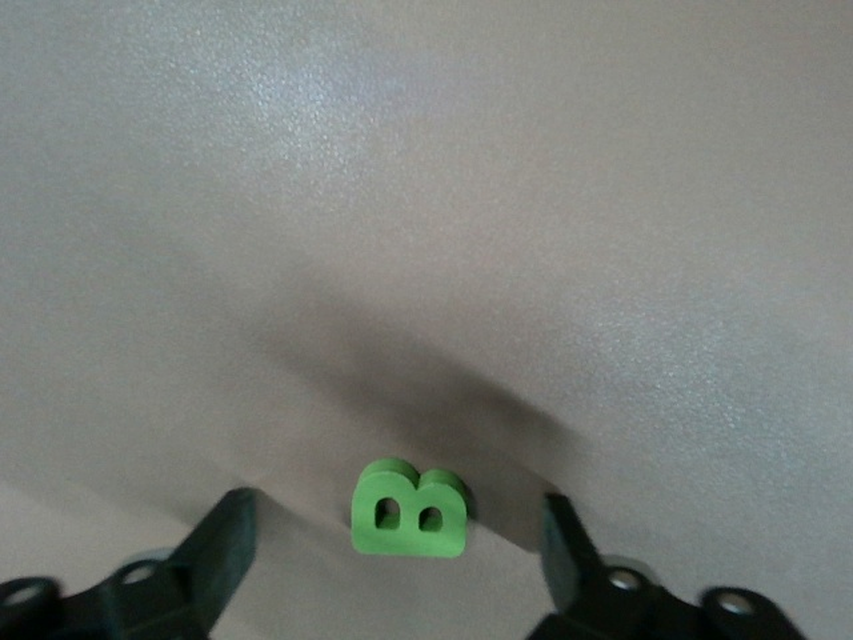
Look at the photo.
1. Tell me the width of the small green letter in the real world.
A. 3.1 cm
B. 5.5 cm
A. 3.1 cm
